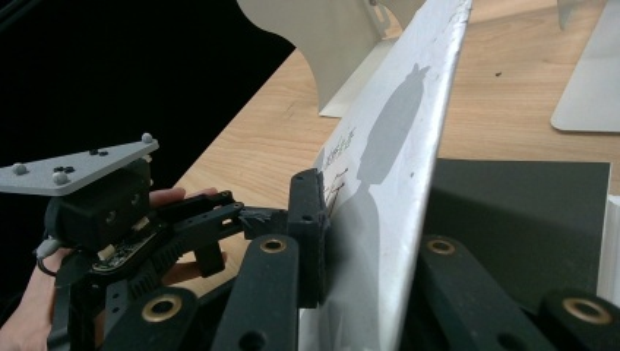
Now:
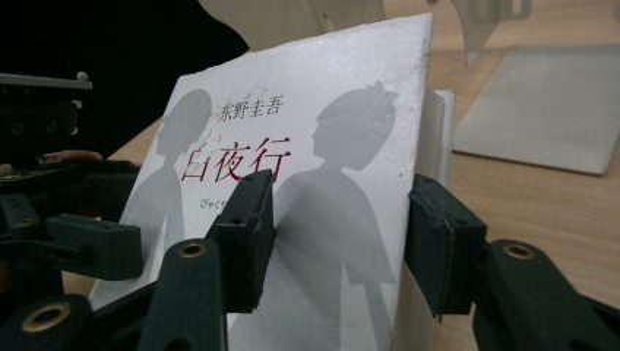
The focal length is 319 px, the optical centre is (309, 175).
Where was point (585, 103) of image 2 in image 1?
out of view
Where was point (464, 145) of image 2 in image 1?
[573, 123]
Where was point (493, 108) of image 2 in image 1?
[606, 72]
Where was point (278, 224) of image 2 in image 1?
hidden
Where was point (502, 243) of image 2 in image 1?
on the gripper
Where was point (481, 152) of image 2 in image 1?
[602, 128]
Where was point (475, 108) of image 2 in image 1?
[580, 76]
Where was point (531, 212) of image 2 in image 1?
out of view
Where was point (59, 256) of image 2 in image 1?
moved
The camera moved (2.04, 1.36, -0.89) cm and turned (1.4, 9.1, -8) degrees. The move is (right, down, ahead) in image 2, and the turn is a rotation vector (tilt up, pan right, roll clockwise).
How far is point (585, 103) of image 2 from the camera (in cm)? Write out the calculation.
Match in image 1: out of view, so can't triangulate
Depth by eye ≈ 19.5 cm
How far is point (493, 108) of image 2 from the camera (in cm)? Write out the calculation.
Match in image 1: (606, 72)
Lens distortion: small
Corrected for the turn = (606, 72) rotated by (-1.4, -9.1, 8) degrees = (531, 126)
Shift in x = 531 - 493 = 38 px
Pixels from centre = 531 - 309 = 222 px
Depth = (focal length * move right - pixels from centre * move ahead) / shift = (319 * 2.04 - 222 * (-0.89)) / 38 = (650.76 - (-197.58)) / 38 = 848.34 / 38 = 22.3 cm
